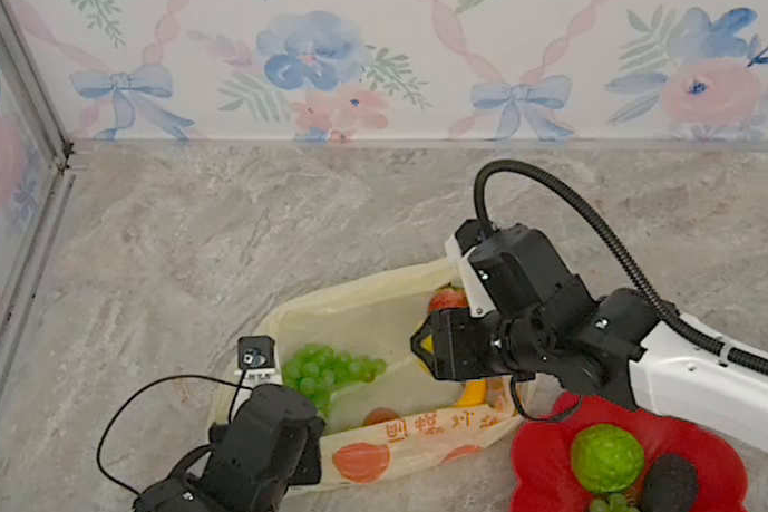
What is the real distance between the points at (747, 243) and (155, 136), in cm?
86.4
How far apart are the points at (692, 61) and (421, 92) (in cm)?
37.9
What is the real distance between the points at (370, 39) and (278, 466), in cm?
64.8
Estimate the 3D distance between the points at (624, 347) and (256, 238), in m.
0.639
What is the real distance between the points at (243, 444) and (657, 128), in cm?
84.9
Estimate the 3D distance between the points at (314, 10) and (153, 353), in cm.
48.2
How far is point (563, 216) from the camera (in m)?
1.157
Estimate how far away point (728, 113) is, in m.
1.232
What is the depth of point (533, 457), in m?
0.910
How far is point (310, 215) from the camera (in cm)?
115.2
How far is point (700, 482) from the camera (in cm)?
89.2
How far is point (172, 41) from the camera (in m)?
1.127
